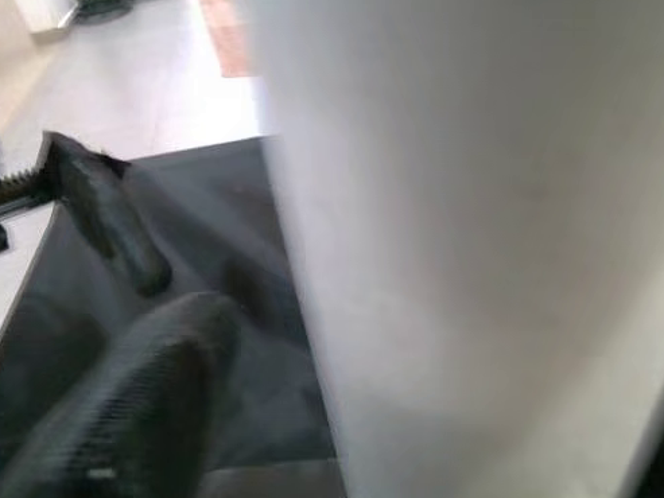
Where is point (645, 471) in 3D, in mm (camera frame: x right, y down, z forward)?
(37, 26, 64)

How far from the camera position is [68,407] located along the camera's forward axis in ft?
0.204

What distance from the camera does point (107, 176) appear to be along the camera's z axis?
0.607 ft

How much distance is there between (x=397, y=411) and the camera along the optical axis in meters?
0.060

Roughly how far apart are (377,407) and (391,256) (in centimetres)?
2.0

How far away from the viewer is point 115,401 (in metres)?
0.063

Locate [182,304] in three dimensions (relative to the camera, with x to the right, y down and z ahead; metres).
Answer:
(-0.022, 0.008, 0.083)

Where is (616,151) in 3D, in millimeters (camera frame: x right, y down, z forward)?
(23, -8, 43)

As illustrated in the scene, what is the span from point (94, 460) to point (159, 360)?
0.014m

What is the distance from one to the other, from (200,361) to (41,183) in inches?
6.20

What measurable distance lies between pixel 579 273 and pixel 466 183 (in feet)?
0.050

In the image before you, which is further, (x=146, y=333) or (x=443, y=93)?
(x=146, y=333)

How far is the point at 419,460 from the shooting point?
6.2 centimetres

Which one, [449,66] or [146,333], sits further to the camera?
[146,333]

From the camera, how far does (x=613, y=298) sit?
0.171ft

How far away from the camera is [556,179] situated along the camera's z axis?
0.146 feet

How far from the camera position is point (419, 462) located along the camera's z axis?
0.203 ft

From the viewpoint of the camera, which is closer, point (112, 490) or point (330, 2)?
point (330, 2)

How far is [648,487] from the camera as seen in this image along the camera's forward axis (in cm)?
6.4
